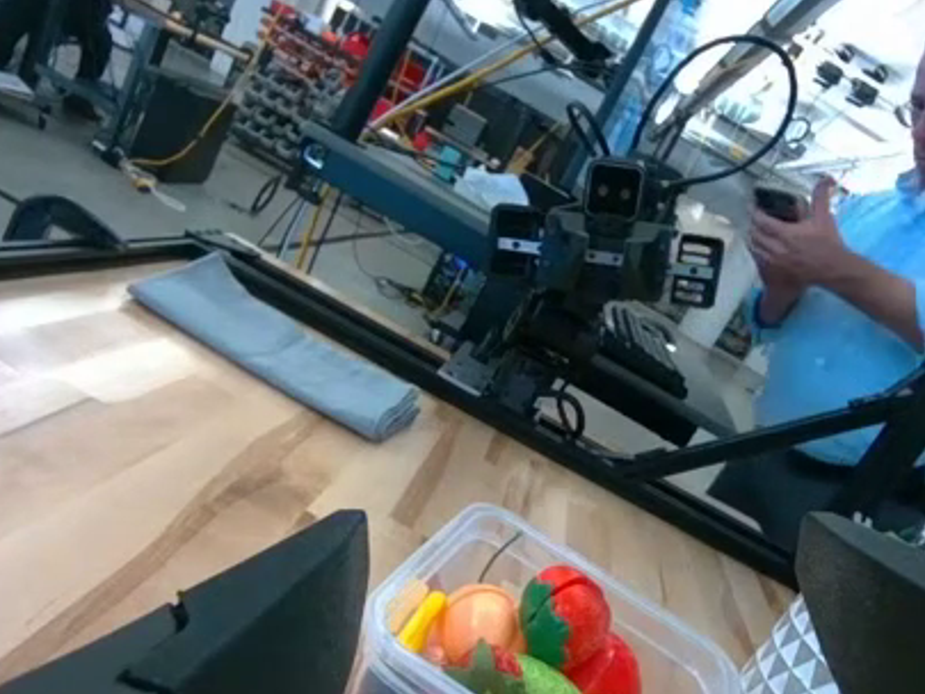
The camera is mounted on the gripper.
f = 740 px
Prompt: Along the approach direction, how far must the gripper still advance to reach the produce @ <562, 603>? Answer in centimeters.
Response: Roughly 20.3cm ahead of the tips.

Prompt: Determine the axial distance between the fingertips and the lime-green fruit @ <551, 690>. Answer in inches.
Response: Around 6.6in to go.

